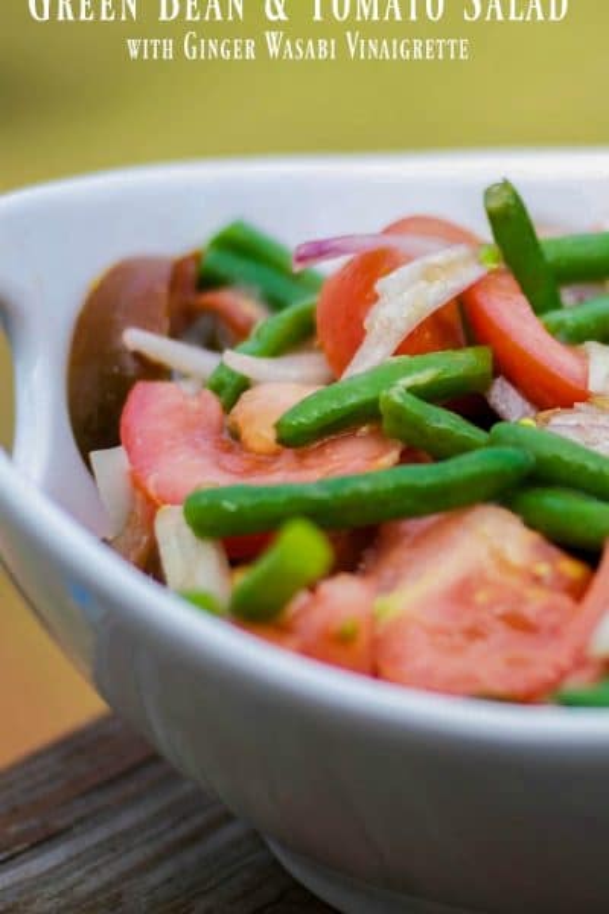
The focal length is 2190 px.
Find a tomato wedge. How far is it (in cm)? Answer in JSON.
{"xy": [215, 459], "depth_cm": 39.0}
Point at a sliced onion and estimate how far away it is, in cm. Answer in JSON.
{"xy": [366, 246], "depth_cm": 42.5}
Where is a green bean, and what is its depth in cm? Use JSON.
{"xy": [361, 494], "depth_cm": 34.7}
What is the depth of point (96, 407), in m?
0.44
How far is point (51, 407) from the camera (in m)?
0.44
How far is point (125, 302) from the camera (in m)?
0.46
